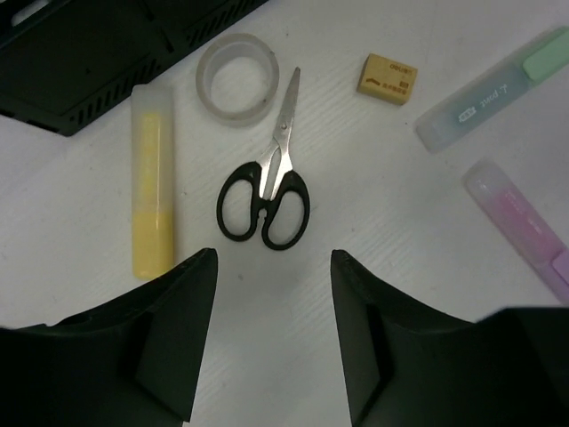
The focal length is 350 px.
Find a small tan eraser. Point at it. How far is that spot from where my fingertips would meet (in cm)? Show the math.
Where the fingertips would meet: pixel (273, 256), depth ≈ 14.9 cm
Small tan eraser: pixel (388, 80), depth ≈ 21.4 cm
Forward = object depth - fingertip depth = 21.4 - 14.9 = 6.5 cm
Right of the fingertips ≈ 6.8 cm
Down from the fingertips ≈ -10.2 cm
Total distance = √(forward² + right² + down²) = √(6.5² + 6.8² + (-10.2)²) = 13.9 cm
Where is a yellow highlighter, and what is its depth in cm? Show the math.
Position in the image: (153, 144)
Opposite edges: (132, 182), (172, 182)
Span in the image = 172 - 132 = 40 px
True span ≈ 2.4 cm
Depth = focal length · true span / span in the image = 350 · 2.4 / 40 = 21.0 cm
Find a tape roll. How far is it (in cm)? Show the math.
Position in the image: (232, 46)
Opposite edges: (196, 80), (278, 80)
Span in the image = 278 - 196 = 82 px
True span ≈ 4.8 cm
Depth = focal length · true span / span in the image = 350 · 4.8 / 82 = 20.5 cm
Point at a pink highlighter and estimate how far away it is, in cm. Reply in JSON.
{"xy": [489, 186], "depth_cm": 22.4}
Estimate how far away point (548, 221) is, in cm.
23.5
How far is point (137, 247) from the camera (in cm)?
20.8
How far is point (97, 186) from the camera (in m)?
0.218
